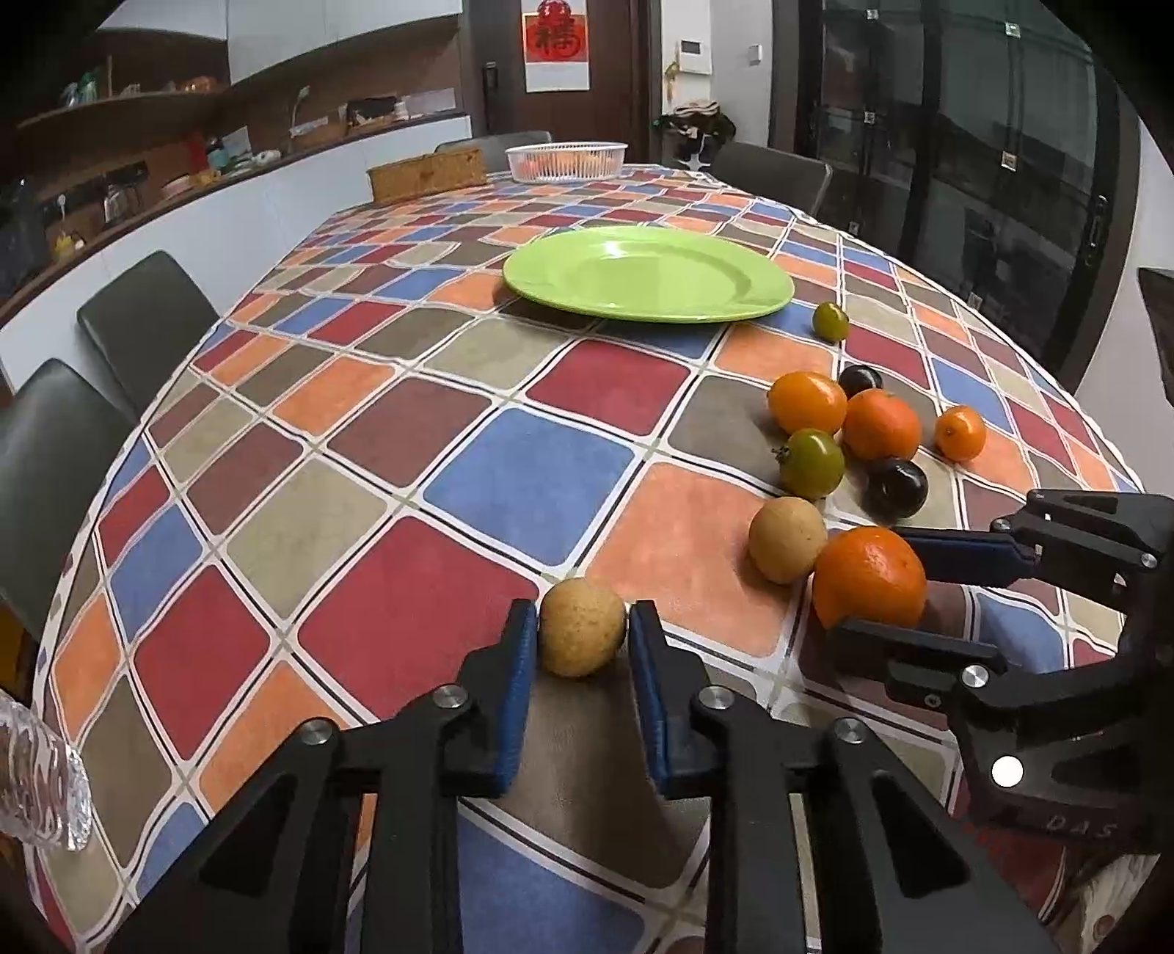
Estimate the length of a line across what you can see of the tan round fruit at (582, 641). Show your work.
Real size ≈ 2.7 cm
Edge pixels: (582, 577), (582, 677)
Size in the image = 677 - 577 = 100 px
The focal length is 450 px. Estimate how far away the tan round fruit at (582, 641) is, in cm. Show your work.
Depth = focal length · real size / size in the image = 450 · 2.7 / 100 = 12.2 cm
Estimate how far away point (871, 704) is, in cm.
11.1
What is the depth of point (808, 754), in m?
0.065
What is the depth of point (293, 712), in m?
0.114
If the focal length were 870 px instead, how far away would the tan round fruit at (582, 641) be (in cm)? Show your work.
Depth = focal length · real size / size in the image = 870 · 2.7 / 100 = 23.5 cm
